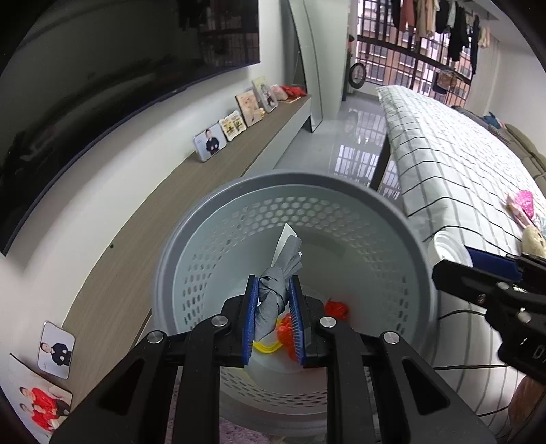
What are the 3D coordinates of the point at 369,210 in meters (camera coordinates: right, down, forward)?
(0.111, -0.020, 0.224)

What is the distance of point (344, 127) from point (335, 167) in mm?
822

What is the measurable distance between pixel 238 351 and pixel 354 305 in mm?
282

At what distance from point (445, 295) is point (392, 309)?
0.08 metres

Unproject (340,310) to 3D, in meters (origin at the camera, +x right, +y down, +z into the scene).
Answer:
(0.112, 0.137, 0.316)

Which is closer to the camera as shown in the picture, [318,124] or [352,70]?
[318,124]

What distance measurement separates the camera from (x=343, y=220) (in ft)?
0.86

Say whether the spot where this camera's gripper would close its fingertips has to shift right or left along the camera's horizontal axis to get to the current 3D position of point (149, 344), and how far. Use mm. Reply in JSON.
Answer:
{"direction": "left", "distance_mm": 45}

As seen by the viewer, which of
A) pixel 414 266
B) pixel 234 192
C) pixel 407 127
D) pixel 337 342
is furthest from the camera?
pixel 407 127

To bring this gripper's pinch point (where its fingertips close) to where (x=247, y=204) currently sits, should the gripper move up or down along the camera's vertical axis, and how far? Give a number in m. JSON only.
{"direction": "up", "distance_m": 0.063}

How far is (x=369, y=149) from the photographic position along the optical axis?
1.65m

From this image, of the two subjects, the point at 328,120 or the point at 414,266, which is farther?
the point at 328,120

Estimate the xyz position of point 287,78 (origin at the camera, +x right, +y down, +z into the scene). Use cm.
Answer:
(13.5, -140.7, 160.2)

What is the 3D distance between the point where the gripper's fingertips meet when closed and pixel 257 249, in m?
0.18

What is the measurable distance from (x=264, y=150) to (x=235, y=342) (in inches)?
36.93

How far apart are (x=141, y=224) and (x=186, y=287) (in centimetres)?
56.3

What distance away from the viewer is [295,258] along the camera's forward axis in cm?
13.4

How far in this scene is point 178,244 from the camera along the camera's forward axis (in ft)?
0.61

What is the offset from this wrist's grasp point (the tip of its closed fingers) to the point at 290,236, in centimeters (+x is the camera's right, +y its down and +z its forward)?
(1.1, -3.0, 0.4)

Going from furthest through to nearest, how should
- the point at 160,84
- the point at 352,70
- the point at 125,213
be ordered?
the point at 352,70, the point at 125,213, the point at 160,84

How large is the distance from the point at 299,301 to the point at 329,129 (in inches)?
83.06

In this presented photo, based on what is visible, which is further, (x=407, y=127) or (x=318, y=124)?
(x=318, y=124)

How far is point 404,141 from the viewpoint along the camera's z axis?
319 mm

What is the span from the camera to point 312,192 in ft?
0.82

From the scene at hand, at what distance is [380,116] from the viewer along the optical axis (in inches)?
89.31

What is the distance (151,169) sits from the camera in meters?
0.69

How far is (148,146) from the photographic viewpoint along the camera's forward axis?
632 mm
